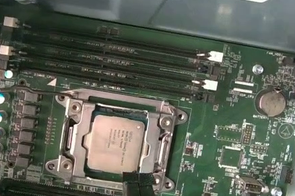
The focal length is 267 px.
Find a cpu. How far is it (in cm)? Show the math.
Position in the image: (114, 144)
Endpoints: (84, 139), (141, 150)
Apparent size = √((141 − 84)² + (150 − 139)²) = 58 px
Actual size ≈ 4.4 cm
Depth = focal length × actual size ÷ apparent size = 267 × 4.4 ÷ 58 = 20.3 cm
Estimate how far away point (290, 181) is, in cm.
21.2
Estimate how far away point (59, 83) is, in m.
0.210
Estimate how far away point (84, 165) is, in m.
0.207
